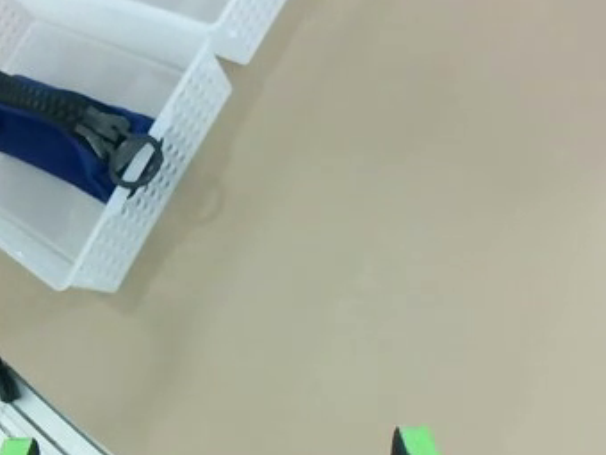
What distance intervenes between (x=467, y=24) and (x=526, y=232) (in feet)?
0.56

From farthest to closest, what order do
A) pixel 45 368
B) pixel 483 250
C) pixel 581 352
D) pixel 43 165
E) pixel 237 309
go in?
pixel 43 165 > pixel 45 368 > pixel 237 309 > pixel 483 250 > pixel 581 352

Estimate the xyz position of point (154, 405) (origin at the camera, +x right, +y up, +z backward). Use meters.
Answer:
(-0.109, -0.133, -0.460)

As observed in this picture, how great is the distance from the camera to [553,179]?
0.43 metres

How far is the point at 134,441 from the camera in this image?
1.498 feet

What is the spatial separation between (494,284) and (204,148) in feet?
0.81

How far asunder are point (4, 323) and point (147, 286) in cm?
14.8

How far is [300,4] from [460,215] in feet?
0.74

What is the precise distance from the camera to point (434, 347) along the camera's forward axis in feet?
1.38

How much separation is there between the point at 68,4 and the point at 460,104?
0.35 meters

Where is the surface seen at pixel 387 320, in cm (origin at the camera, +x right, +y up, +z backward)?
(5.8, -6.2, -43.2)

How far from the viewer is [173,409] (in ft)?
1.49

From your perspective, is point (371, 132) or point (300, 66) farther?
point (300, 66)

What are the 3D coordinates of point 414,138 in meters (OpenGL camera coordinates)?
(0.081, 0.064, -0.464)

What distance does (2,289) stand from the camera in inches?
20.88

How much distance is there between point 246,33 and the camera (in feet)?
1.63

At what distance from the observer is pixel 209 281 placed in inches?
18.78

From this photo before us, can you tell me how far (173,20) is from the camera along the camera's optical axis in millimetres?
463

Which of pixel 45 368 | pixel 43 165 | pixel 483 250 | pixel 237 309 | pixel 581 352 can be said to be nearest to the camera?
pixel 581 352

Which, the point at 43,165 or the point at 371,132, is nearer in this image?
the point at 371,132

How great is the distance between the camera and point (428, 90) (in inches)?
18.54

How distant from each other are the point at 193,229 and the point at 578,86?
1.016 ft

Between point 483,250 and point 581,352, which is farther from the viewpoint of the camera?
point 483,250
